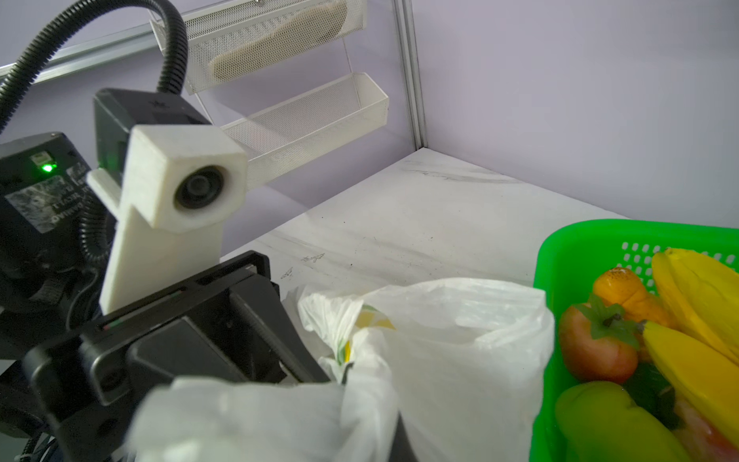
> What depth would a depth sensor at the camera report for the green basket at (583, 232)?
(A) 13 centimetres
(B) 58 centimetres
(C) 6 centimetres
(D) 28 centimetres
(D) 28 centimetres
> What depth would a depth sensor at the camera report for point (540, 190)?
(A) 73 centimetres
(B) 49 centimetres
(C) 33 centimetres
(B) 49 centimetres
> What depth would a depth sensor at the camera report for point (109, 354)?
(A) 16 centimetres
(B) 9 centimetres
(B) 9 centimetres
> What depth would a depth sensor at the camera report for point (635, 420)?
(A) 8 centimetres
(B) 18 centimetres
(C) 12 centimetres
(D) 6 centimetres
(B) 18 centimetres
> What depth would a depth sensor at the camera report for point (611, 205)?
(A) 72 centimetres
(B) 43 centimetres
(B) 43 centimetres
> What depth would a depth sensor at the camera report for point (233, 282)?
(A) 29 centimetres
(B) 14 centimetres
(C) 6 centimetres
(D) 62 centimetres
(B) 14 centimetres
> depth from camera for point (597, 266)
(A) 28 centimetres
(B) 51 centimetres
(A) 28 centimetres
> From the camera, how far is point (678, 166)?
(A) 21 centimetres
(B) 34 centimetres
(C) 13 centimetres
(B) 34 centimetres
